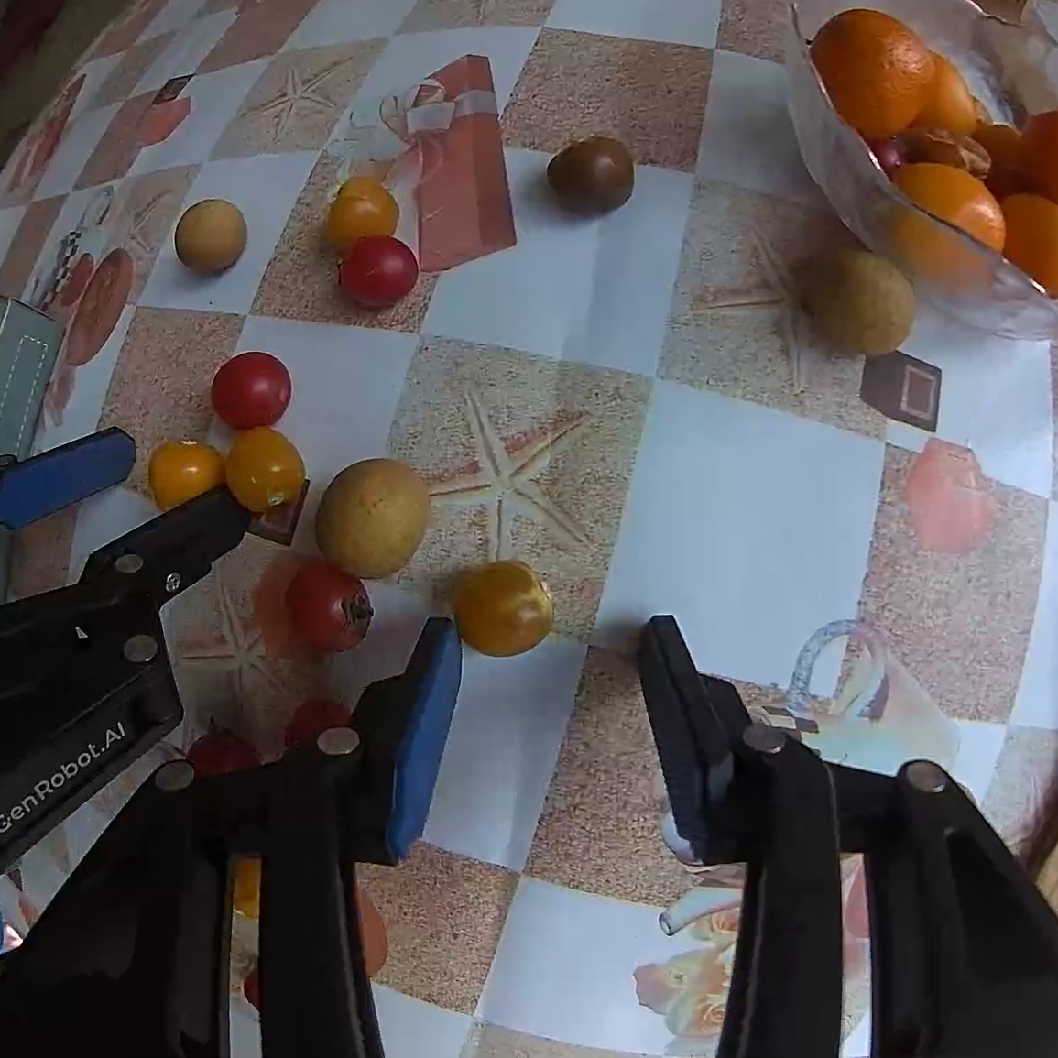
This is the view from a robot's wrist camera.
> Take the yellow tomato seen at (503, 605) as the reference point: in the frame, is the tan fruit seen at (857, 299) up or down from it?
up
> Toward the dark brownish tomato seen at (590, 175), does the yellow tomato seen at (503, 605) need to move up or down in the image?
up
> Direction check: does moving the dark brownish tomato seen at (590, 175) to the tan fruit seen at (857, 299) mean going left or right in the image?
right
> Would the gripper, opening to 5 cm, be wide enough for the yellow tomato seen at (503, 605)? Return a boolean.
true
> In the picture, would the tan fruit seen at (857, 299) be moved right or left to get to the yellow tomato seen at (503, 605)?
left
